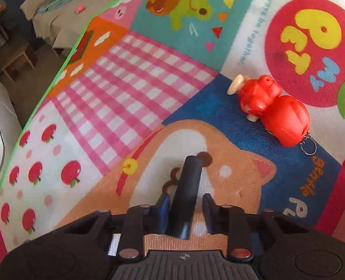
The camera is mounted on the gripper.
The red toy @ (274, 111) appears at a camera distance of 163 mm.
The 3D distance between point (225, 183) and the dark cylinder @ (188, 181) comes to 46 mm.
In this photo, of the dark cylinder @ (188, 181) and the colourful mat @ (131, 70), the one closer to the camera is the dark cylinder.
The camera sees point (207, 38) at a depth of 229 mm.
